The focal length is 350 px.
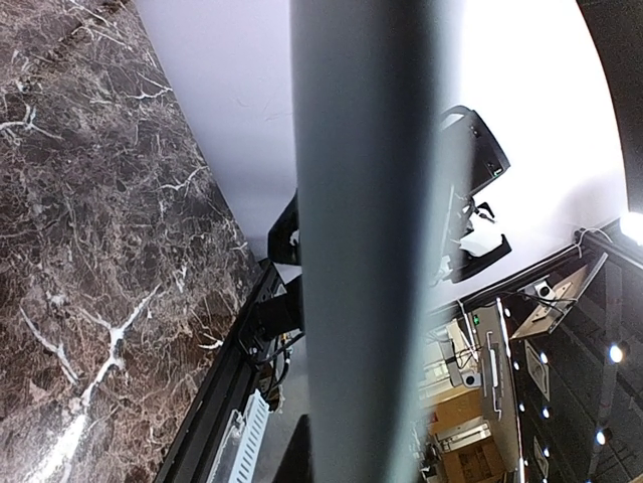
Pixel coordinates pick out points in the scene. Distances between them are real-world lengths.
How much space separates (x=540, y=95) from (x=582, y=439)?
5.103m

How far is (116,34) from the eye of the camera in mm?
437

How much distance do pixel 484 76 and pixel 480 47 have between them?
6.5cm

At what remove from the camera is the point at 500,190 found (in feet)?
2.217

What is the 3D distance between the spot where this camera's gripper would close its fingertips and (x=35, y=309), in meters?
0.237

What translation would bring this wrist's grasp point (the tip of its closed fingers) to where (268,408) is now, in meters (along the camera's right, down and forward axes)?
(-0.068, 0.191, 0.378)

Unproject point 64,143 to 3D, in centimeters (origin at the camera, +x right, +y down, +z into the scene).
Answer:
(-25.7, -10.3, 28.3)

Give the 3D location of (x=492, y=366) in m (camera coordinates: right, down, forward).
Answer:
(0.373, 0.257, 0.619)

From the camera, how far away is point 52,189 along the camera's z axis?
0.828ft

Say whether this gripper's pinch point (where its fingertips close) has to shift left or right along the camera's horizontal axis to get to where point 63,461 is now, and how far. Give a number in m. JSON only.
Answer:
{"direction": "left", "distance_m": 0.176}

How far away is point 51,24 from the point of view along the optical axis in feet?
0.937

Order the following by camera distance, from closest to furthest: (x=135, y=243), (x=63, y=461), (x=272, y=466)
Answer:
(x=63, y=461) < (x=135, y=243) < (x=272, y=466)

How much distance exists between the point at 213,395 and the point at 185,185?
32.2 centimetres

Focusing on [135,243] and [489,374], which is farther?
[489,374]

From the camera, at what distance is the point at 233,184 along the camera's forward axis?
71.7 centimetres

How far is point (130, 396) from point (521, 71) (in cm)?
86.4

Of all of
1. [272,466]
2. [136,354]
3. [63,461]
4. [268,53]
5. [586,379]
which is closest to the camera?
[63,461]

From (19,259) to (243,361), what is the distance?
0.337 meters

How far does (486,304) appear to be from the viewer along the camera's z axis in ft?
2.411

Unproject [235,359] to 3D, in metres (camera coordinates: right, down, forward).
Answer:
(-0.108, 0.162, 0.452)

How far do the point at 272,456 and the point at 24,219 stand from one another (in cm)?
41.4

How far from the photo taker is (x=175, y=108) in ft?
1.910

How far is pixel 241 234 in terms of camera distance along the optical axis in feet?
2.177

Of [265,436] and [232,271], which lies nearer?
[265,436]

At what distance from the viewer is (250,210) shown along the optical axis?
2.398 feet

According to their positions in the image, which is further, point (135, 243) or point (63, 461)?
point (135, 243)

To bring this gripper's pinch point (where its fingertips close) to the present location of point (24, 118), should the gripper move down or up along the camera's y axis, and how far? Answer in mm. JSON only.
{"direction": "up", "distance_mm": 172}
